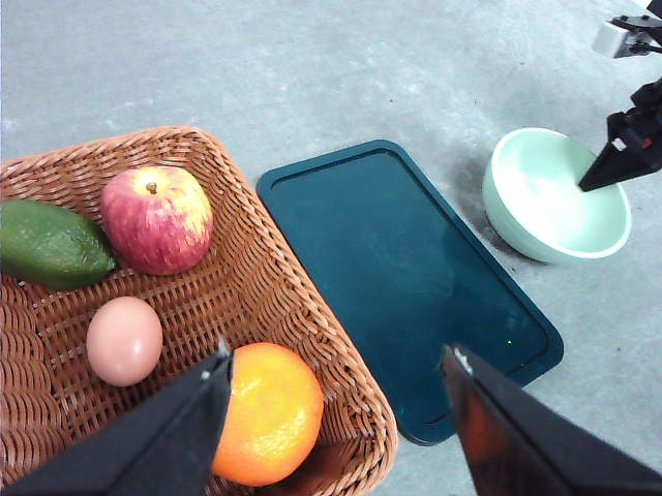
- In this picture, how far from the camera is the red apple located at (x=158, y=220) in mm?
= 305
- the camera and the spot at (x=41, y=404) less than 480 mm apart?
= Yes
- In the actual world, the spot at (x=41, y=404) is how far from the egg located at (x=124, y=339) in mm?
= 60
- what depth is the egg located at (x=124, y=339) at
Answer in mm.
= 285
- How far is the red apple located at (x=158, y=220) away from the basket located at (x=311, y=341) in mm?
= 126
